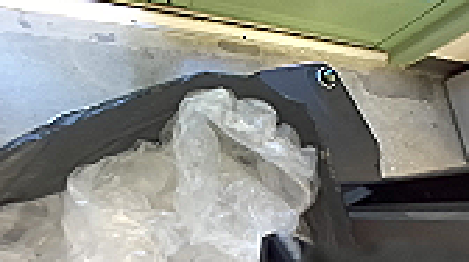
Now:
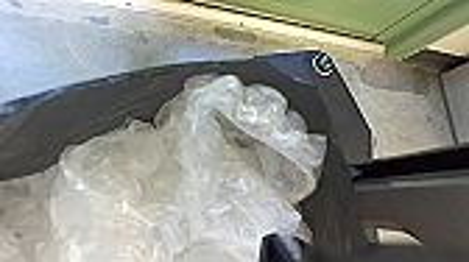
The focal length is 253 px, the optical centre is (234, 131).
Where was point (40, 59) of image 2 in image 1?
[49, 78]
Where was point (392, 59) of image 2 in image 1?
[395, 67]
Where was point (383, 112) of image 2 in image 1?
[389, 121]
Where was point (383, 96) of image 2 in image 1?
[388, 104]
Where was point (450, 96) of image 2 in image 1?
[456, 102]
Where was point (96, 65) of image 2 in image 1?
[103, 82]
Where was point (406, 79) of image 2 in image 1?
[410, 87]
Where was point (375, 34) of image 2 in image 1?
[377, 43]
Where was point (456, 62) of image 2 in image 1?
[460, 68]
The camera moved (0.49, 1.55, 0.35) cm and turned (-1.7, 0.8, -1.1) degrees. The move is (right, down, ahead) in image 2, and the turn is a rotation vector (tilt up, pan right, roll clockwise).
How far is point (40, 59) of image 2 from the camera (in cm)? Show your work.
Match in image 1: (49, 78)
Lens distortion: small
With the camera's turn undone = (49, 78) rotated by (1.7, -0.8, 1.1) degrees = (43, 66)
Shift in y = 66 - 59 = 7 px, too small to triangulate
Depth by eye ~ 65.6 cm
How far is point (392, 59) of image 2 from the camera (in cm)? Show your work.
Match in image 1: (395, 67)
Lens distortion: small
With the camera's turn undone = (395, 67) rotated by (1.7, -0.8, 1.1) degrees = (393, 63)
Shift in y = 63 - 59 = 4 px, too small to triangulate
Depth by eye ~ 121.7 cm
